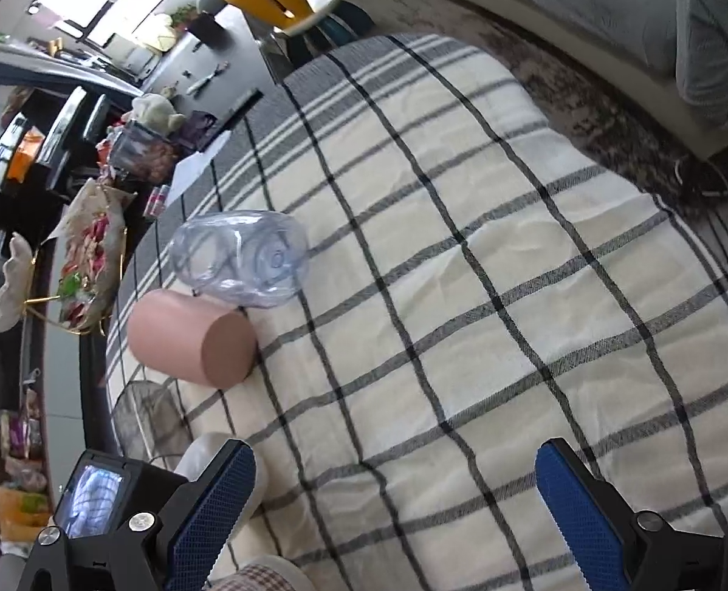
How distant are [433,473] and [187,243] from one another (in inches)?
9.80

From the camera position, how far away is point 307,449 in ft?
0.788

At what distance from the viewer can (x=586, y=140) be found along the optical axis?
683 millimetres

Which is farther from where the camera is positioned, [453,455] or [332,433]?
[332,433]

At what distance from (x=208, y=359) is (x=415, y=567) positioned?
7.64 inches

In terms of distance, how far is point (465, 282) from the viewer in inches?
8.47

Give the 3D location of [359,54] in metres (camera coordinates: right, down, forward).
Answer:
(-0.010, -0.252, 0.332)

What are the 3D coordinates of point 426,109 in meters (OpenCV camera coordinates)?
(0.046, -0.148, 0.268)

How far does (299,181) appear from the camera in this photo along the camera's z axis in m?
0.315

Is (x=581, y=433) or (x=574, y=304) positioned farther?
(x=574, y=304)

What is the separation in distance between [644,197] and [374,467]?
9.21 inches

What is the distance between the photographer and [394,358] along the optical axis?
0.226 m

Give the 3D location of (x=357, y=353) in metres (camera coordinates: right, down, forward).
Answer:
(-0.004, 0.038, 0.241)

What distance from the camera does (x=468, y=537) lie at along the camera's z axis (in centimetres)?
17.0

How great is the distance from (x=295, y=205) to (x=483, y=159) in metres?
0.158

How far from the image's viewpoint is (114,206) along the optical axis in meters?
0.577

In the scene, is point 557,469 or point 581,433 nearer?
point 557,469

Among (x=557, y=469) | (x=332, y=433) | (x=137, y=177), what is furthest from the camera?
(x=137, y=177)

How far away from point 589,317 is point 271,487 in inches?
9.55

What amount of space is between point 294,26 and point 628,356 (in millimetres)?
1260

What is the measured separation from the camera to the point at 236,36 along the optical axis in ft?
2.776

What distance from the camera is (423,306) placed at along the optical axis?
8.88 inches

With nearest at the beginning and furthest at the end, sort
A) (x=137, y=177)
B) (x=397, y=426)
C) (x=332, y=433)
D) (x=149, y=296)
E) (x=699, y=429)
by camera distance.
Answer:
(x=699, y=429), (x=397, y=426), (x=332, y=433), (x=149, y=296), (x=137, y=177)
